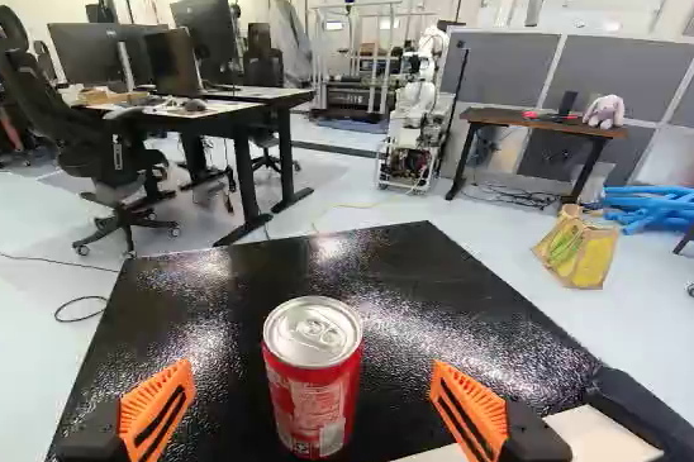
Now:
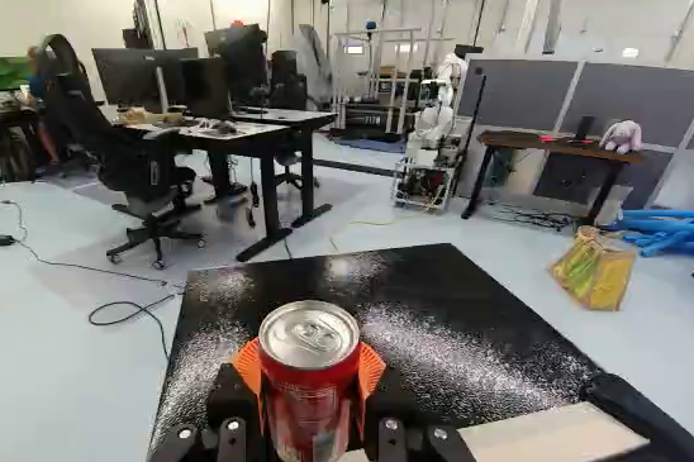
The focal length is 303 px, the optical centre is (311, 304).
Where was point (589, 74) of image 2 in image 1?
[572, 47]
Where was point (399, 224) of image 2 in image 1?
[382, 207]
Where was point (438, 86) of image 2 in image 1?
[420, 61]
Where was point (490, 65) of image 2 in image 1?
[472, 38]
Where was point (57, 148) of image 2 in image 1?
[20, 135]
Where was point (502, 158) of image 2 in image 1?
[485, 137]
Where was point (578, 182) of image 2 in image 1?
[561, 160]
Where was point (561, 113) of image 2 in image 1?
[544, 88]
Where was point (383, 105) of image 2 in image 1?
[364, 84]
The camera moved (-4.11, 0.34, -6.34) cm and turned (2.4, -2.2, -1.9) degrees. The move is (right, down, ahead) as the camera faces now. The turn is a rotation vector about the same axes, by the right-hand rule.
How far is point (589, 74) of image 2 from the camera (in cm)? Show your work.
Match in image 1: (572, 47)
Lens distortion: too large to triangulate
Estimated depth ≈ 227.6 cm
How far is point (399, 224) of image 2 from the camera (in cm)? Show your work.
Match in image 1: (382, 207)
Lens distortion: small
Corrected for the turn = (382, 207) rotated by (-2.4, 2.2, 1.9) degrees = (396, 223)
Shift in x = 396 - 399 = -3 px, too small to triangulate
Estimated depth ≈ 263.4 cm
